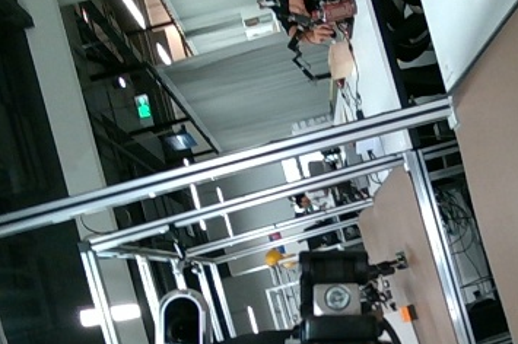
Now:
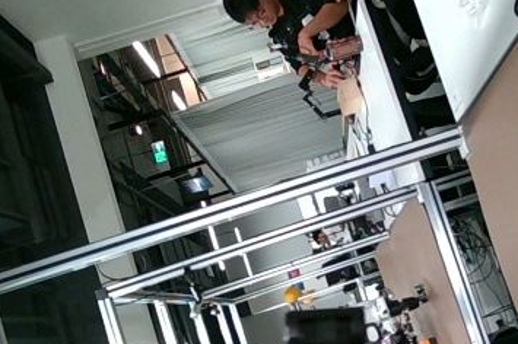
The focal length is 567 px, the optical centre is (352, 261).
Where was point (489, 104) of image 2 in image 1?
[480, 76]
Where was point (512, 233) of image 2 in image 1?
[495, 205]
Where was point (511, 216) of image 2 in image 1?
[494, 188]
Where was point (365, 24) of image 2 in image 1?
out of view
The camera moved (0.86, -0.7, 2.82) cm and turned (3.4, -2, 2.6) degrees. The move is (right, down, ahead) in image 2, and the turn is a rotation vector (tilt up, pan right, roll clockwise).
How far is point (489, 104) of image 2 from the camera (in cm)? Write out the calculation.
In image 1: (480, 76)
Lens distortion: small
With the camera's turn undone = (480, 76) rotated by (-3.4, 2, -2.6) degrees = (491, 105)
Parallax in x = 491 - 489 = 2 px, too small to triangulate
Depth by eye ~ 107.1 cm
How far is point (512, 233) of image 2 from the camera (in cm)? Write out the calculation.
In image 1: (495, 205)
Lens distortion: small
With the camera's turn undone = (495, 205) rotated by (-3.4, 2, -2.6) degrees = (514, 232)
Parallax in x = 514 - 512 = 2 px, too small to triangulate
Depth by eye ~ 118.3 cm
